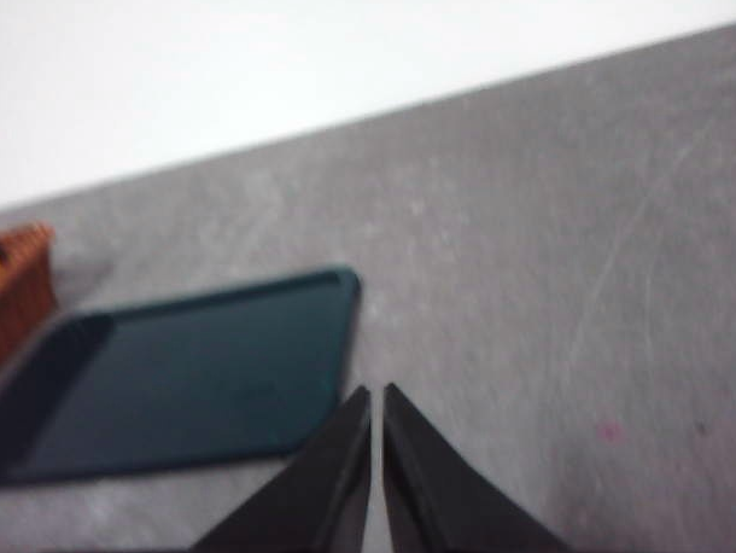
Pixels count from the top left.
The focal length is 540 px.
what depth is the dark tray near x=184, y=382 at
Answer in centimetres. Roughly 35.5 centimeters.
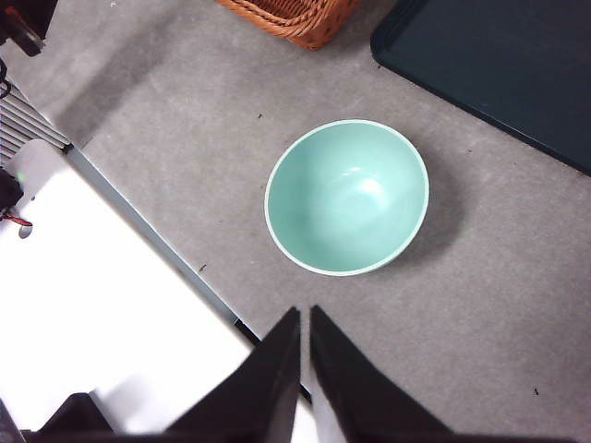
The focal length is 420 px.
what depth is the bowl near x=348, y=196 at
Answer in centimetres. Roughly 35.6 centimeters.
